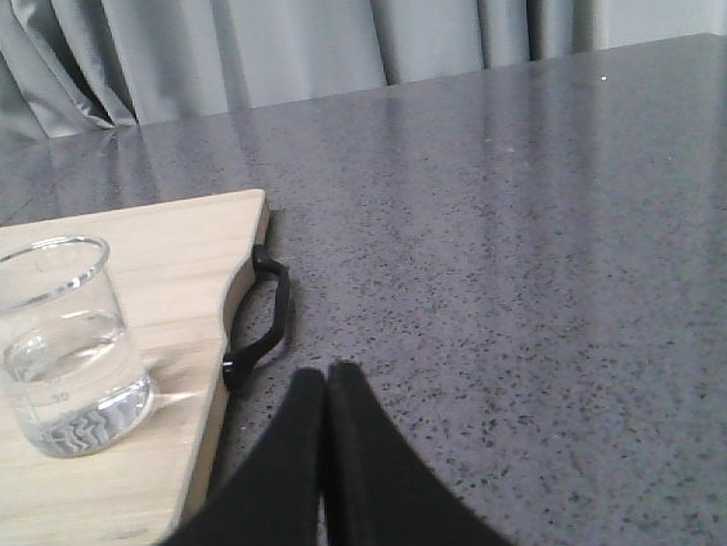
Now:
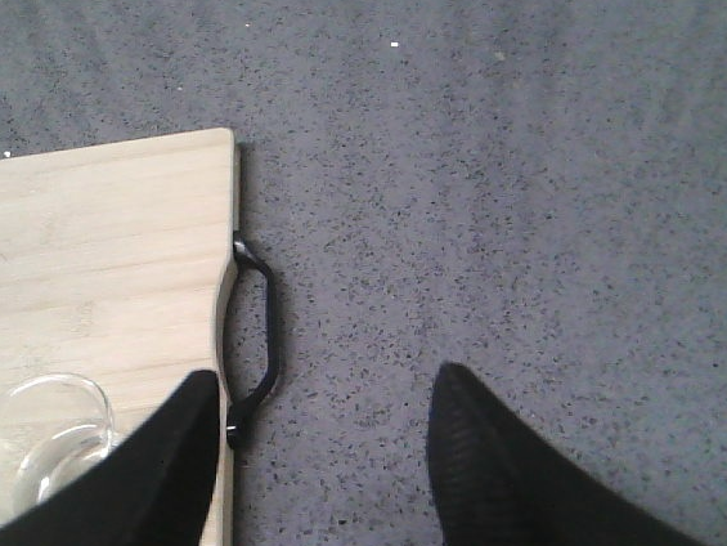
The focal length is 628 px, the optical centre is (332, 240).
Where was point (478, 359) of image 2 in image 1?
[488, 325]
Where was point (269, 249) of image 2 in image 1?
[288, 267]
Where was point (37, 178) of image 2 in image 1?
[88, 225]
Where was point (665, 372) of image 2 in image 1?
[690, 324]
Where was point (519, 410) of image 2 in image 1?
[533, 357]
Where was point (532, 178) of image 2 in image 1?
[542, 212]
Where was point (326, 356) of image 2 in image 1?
[333, 331]
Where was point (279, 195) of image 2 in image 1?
[302, 236]
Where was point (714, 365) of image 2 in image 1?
out of view
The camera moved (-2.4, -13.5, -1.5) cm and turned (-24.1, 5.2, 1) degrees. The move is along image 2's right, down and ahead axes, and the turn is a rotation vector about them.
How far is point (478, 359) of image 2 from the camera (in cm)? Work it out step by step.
Same point in image 1: (488, 325)
Lens distortion: small
Without the rotation = (488, 325) rotated by (24.1, -5.2, -1) degrees = (431, 54)
Disparity in y = 54 - 359 = -305 px
Pixels from centre = 54 - 240 = -186 px
Depth = (focal length × move down - pixels from centre × move ahead) / disparity = (628 × (-13.5) - (-186) × (-1.5)) / (-305) = (-8478 - 279) / (-305) = -8757 / (-305) = 28.7 cm
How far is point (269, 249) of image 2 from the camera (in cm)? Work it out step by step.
Same point in image 1: (288, 267)
Lens distortion: small
Without the rotation = (288, 267) rotated by (24.1, -5.2, -1) degrees = (222, -9)
Disparity in y = -9 - 249 = -258 px
Pixels from centre = -9 - 240 = -249 px
Depth = (focal length × move down - pixels from centre × move ahead) / disparity = (628 × (-13.5) - (-249) × (-1.5)) / (-258) = (-8478 - 373.5) / (-258) = -8851.5 / (-258) = 34.3 cm
